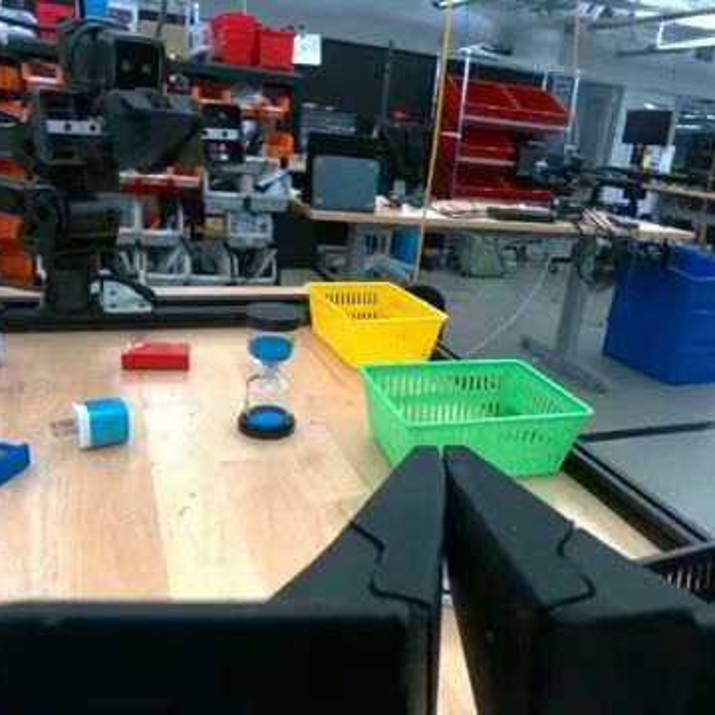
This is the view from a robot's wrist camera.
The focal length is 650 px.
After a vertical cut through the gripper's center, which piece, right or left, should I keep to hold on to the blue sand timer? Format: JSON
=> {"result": "left"}
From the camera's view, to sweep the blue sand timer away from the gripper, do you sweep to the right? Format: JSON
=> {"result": "no"}
